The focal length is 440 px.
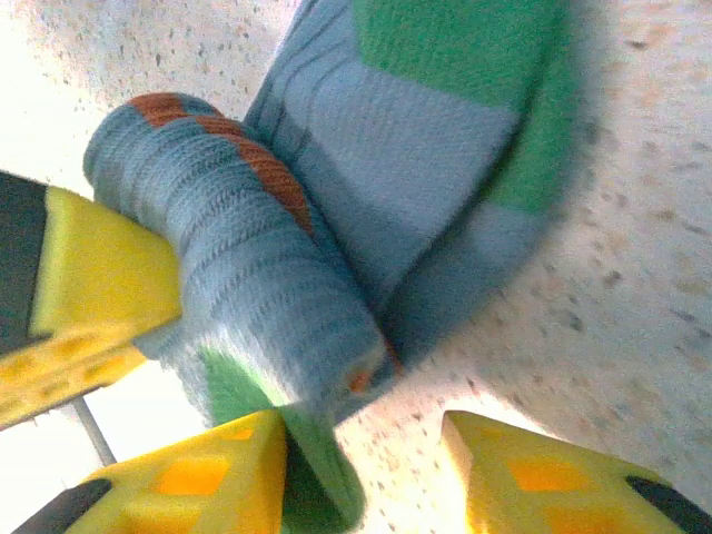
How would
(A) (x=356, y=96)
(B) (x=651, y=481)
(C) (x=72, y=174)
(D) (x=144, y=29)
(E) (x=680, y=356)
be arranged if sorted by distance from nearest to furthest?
(B) (x=651, y=481) → (E) (x=680, y=356) → (A) (x=356, y=96) → (D) (x=144, y=29) → (C) (x=72, y=174)

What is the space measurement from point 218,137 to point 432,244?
0.058 meters

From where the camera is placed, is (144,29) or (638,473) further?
(144,29)

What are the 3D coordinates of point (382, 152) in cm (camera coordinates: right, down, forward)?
(0.6, -2.9, 10.8)

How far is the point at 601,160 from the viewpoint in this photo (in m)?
0.085

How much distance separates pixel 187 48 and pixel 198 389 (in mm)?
122

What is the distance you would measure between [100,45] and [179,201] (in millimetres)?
141

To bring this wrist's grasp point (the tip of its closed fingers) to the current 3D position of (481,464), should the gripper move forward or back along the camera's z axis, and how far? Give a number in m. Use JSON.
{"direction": "back", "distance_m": 0.026}

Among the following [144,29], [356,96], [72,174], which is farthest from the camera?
[72,174]

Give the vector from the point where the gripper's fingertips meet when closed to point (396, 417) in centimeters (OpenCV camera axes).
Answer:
(1.0, 0.6, 2.9)

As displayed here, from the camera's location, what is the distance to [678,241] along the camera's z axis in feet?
0.261

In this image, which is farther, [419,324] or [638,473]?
[419,324]

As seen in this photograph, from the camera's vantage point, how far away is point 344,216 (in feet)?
0.375

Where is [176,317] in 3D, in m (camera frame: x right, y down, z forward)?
(-0.046, 0.012, 0.110)

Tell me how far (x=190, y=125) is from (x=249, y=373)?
0.063 metres

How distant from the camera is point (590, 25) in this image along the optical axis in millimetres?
83

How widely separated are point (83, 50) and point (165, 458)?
0.677ft

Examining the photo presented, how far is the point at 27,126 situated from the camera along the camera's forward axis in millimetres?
246

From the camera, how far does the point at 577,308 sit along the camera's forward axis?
0.299 feet

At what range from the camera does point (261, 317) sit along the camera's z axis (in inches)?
3.40

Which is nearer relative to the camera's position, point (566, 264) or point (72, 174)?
point (566, 264)

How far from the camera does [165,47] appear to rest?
162 mm

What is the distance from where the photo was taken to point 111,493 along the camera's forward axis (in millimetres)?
60

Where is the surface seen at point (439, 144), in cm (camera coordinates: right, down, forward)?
(1.9, -2.9, 10.0)

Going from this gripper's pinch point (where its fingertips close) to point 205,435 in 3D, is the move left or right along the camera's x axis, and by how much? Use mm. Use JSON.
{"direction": "left", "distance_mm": 29}

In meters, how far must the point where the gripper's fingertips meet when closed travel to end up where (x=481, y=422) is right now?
0.025
